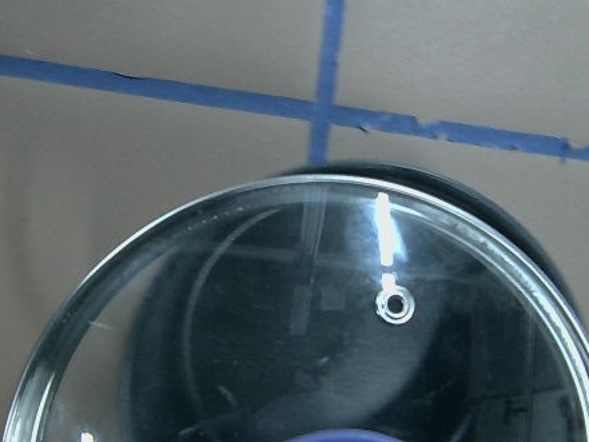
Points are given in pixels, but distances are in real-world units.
Length of the straight line joining the spot at pixel (14,291) and the spot at pixel (257,126)?
Answer:
14.4 centimeters
How far from the camera would you say the spot at pixel (14,291) is?
Answer:
30.5 centimeters
Which is closer to the camera if you compare the spot at pixel (335,294) and the spot at pixel (257,126)?
Answer:
the spot at pixel (335,294)
The spot at pixel (466,135) is how far from the camera?
Answer:
31.6 centimeters
how far is the spot at pixel (295,119) from the spot at pixel (493,27) in real life
Answer:
11.2 centimeters
What is the Euclidean distance between the spot at pixel (466,135) and the spot at pixel (176,176)?
Answer:
14.8 centimeters
What's the range from the camera to the spot at pixel (493,27)?
Answer:
31.5 centimeters
Could you estimate how far the spot at pixel (176,176) is from the camera?
Answer:
30.8 centimeters
